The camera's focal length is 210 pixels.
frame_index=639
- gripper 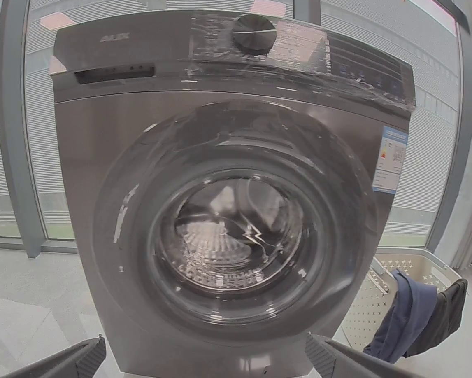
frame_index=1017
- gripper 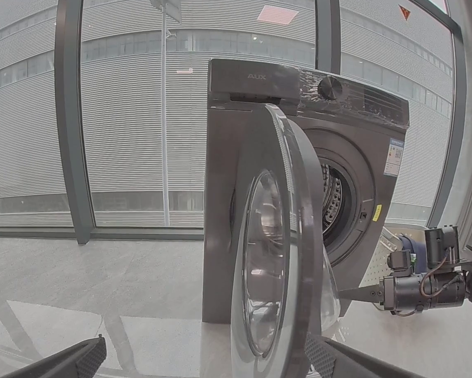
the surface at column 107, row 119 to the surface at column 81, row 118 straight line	17.5 centimetres
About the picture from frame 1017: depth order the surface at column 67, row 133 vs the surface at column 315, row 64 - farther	The surface at column 315, row 64
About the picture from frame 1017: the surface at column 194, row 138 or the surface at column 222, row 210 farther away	The surface at column 194, row 138
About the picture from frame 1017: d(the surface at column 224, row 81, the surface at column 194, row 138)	79.3 centimetres
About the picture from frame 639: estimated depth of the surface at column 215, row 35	25.9 centimetres
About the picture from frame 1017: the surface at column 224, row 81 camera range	48.2 centimetres
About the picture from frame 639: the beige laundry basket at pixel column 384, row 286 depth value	55.5 centimetres
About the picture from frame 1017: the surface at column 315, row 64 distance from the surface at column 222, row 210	119.9 centimetres
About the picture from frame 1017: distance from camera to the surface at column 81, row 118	109.7 centimetres
